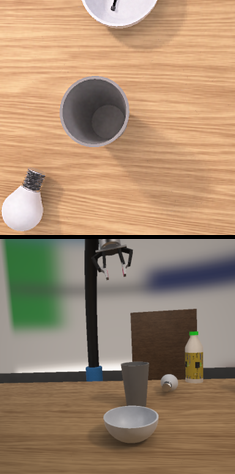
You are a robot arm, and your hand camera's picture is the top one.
Query: Would the bulb at (x=25, y=203) be more than 30 in from the camera in this shot?
Result: no
Query: Kindly provide the distance between the spot at pixel (x=59, y=72) and the cup at (x=94, y=111). Answer in inches. Just the number.
Result: 2.9
Query: From where this photo was taken, how far away is the cup at (x=94, y=111)? Answer in inches. Just the number.
Result: 17.4
Query: What's the depth of the bolt at (x=114, y=3) in this frame? Answer in inches. Just the number.
Result: 17.8
Query: What's the as-the-crow-flies distance from the bulb at (x=25, y=203) to the bolt at (x=114, y=3)? Answer in inches. Just the number.
Result: 11.1
Query: depth from camera for the spot at pixel (x=139, y=131)
Answer in inches. Just the number.
Result: 17.3
Query: Report the depth value at the spot at pixel (x=201, y=176). Answer in inches. Just the number.
Result: 16.7
